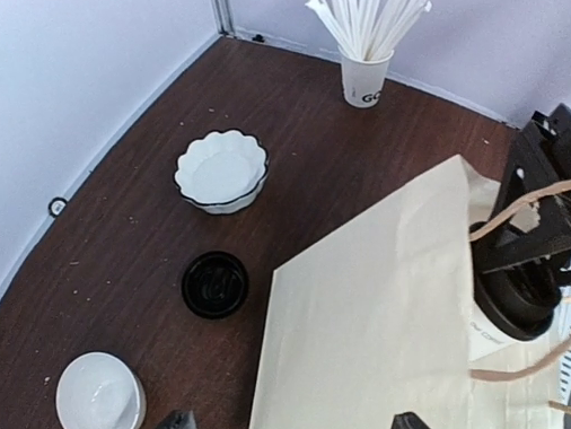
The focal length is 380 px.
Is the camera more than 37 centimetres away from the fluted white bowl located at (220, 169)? Yes
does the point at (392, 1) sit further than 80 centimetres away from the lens No
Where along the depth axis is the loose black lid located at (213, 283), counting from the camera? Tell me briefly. It's 48.4 centimetres away.
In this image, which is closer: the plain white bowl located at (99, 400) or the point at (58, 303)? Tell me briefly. Should be the plain white bowl located at (99, 400).
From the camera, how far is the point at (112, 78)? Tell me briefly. That's 61.9 centimetres.
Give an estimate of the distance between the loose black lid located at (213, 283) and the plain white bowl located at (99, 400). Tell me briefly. About 21.8 centimetres apart.
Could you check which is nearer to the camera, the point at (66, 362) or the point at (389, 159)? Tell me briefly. The point at (66, 362) is in front.
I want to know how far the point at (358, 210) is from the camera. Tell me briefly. Close to 53.7 centimetres.
